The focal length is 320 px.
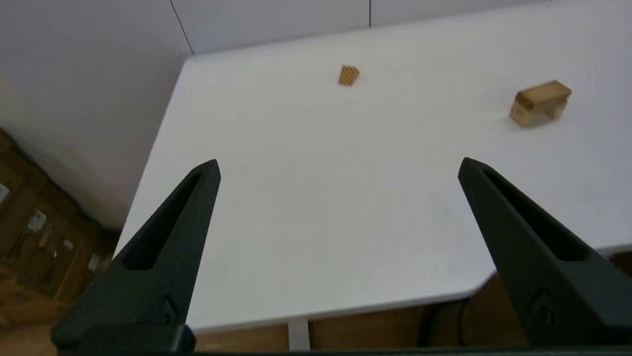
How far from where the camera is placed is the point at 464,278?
32.3 cm

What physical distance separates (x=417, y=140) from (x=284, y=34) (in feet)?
1.391

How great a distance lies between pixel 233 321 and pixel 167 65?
639 mm

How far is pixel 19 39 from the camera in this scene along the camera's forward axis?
0.659 m

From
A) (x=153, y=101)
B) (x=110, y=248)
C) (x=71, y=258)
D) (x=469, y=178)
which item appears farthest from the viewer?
(x=110, y=248)

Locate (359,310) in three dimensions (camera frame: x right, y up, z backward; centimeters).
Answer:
(3.9, -12.9, -31.9)

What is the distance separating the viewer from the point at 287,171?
0.446m

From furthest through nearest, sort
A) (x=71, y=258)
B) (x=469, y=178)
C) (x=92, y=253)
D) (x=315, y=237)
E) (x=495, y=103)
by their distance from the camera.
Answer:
(x=92, y=253), (x=71, y=258), (x=495, y=103), (x=315, y=237), (x=469, y=178)

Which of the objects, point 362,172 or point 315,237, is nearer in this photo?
point 315,237

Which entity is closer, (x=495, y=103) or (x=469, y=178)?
(x=469, y=178)

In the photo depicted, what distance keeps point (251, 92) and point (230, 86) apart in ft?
0.173

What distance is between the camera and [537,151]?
0.421 metres

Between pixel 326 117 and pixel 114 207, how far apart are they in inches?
40.75

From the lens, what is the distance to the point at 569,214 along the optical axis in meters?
0.355

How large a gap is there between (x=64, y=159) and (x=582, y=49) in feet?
4.372

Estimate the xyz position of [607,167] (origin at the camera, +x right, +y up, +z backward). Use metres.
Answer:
(0.356, 0.018, -0.392)

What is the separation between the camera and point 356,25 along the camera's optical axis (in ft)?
2.304

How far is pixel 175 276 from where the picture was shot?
0.268ft

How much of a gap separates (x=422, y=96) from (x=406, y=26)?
25.9 centimetres

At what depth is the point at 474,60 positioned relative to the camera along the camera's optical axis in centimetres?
57.9

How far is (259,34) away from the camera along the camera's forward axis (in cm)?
69.7

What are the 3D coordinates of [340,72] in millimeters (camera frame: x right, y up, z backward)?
(37, 195, -569)
